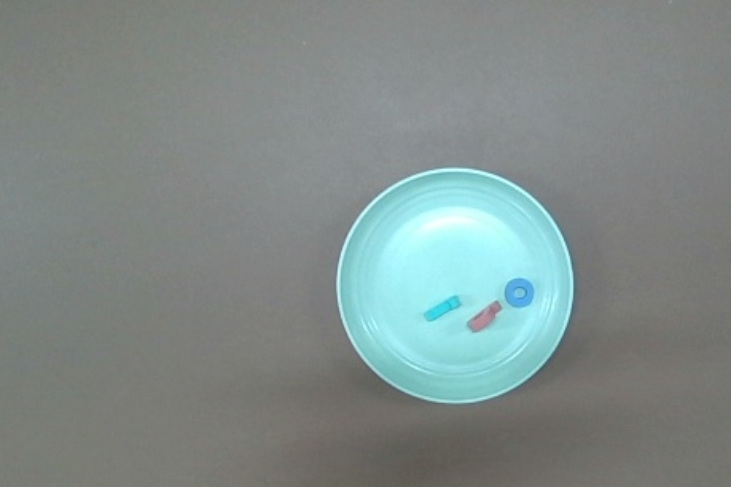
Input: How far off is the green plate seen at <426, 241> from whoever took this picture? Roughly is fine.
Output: Looking through the camera, the green plate seen at <426, 241> is about 0.53 m away.
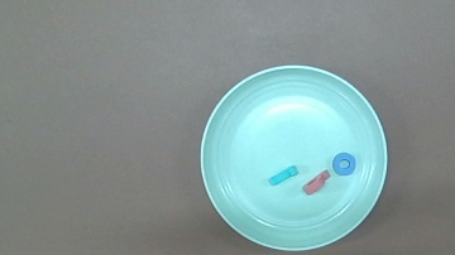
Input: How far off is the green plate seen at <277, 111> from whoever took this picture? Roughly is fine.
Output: Looking through the camera, the green plate seen at <277, 111> is about 0.53 m away.
